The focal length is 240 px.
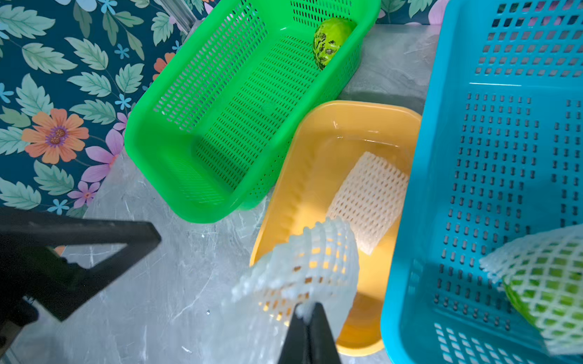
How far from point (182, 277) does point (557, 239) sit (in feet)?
1.44

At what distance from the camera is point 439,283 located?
0.25 meters

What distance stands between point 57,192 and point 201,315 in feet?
1.46

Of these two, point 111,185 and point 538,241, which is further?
point 111,185

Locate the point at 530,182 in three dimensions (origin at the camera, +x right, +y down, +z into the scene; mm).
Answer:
(262, 0, 247)

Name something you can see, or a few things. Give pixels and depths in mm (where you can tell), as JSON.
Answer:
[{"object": "springy white foam mesh net", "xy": [305, 265]}, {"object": "perforated blue basket", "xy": [502, 159], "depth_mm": 262}, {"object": "green basket", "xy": [228, 104], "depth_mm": 458}, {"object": "glossy yellow plastic tray", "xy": [319, 149], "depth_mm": 341}]

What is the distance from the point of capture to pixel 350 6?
32.9 centimetres

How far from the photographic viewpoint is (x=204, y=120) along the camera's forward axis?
0.45 m

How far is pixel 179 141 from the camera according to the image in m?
0.43

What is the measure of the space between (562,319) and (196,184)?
40.1cm

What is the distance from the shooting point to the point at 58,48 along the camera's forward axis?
0.47m

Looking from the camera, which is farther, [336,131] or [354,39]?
[336,131]

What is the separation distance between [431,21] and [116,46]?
0.62 m

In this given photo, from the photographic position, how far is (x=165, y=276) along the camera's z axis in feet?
1.26

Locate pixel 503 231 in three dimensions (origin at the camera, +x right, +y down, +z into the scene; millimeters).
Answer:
(226, 49, 241)

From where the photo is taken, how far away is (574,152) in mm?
240

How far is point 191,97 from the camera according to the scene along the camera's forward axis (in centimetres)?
42.2

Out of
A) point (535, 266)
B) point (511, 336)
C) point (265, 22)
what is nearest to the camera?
point (535, 266)
